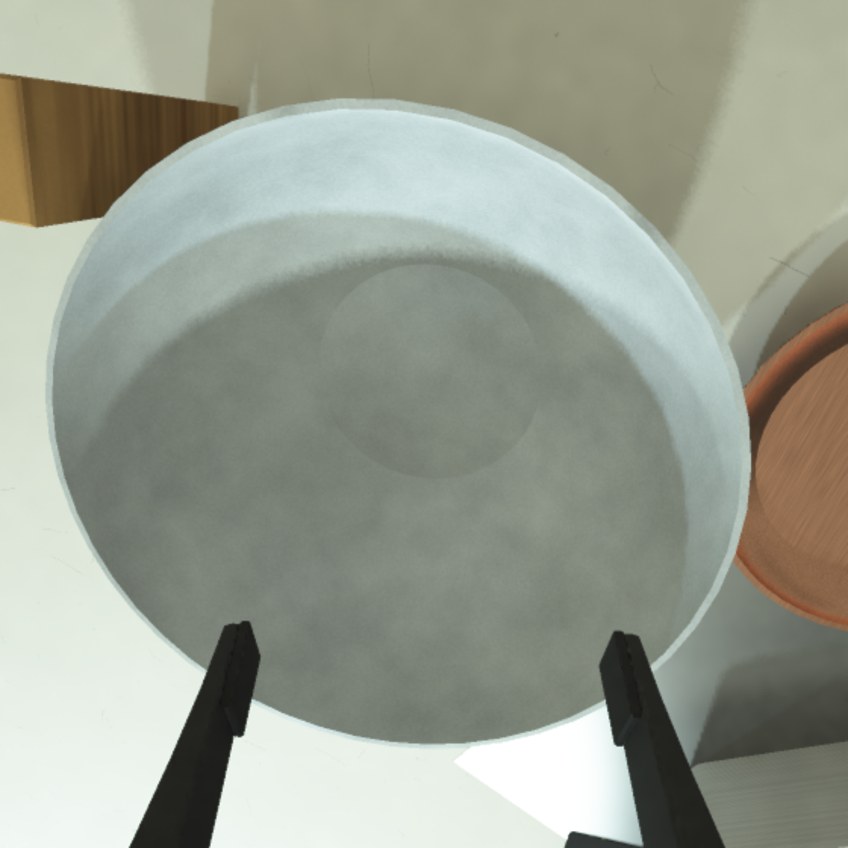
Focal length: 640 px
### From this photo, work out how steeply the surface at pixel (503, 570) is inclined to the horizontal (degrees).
57 degrees.

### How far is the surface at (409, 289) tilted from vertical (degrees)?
90 degrees.

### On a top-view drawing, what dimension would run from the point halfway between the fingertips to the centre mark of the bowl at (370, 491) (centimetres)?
2.5 centimeters.

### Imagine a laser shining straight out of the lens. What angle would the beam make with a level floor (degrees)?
65 degrees.

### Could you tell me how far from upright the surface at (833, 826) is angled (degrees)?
0 degrees.

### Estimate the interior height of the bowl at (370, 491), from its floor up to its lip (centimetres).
9.6 centimeters.

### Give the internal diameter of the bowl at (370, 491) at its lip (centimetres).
19.0 centimeters.

